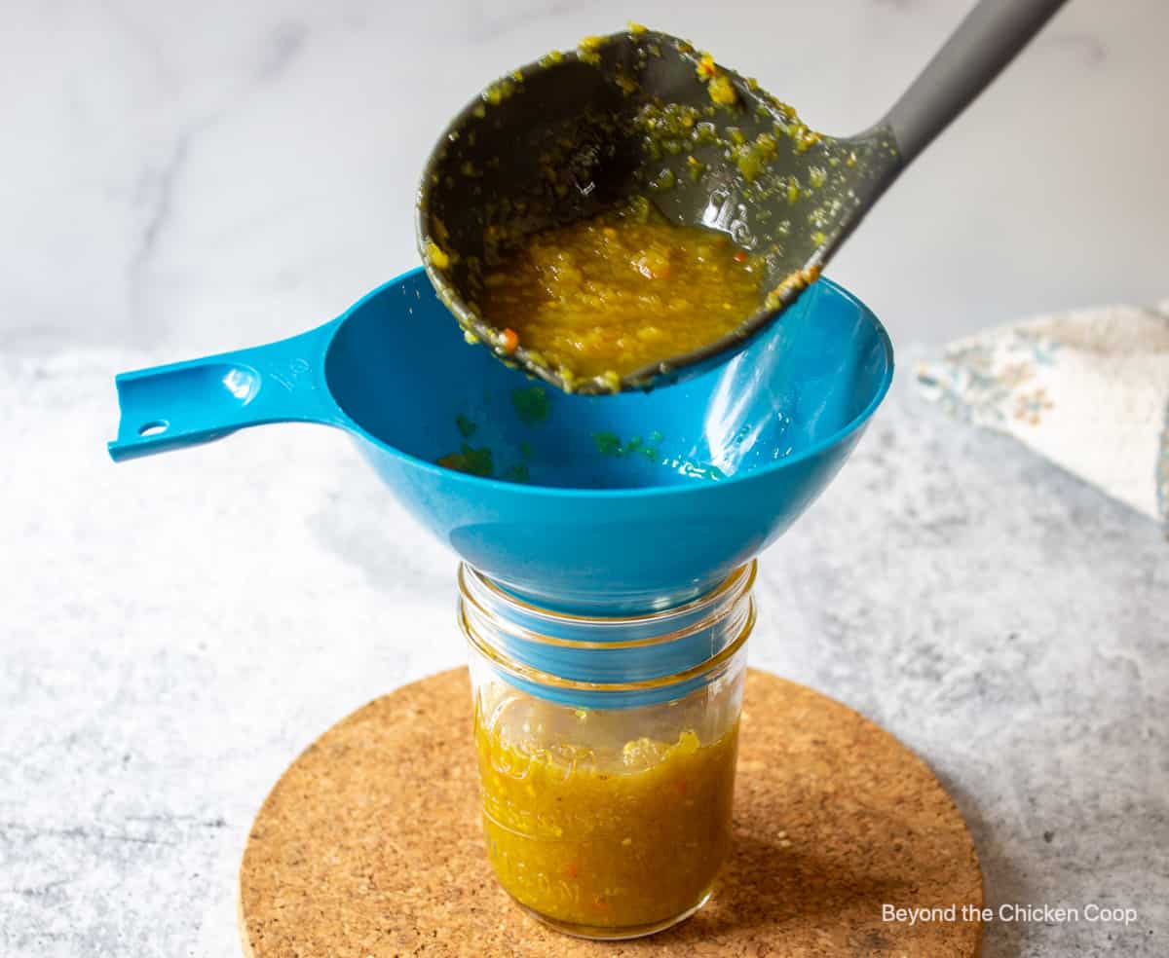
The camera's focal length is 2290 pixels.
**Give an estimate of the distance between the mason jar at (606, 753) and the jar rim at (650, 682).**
0.021 m

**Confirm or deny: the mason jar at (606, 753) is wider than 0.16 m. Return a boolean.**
False

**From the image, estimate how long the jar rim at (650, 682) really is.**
0.070 m

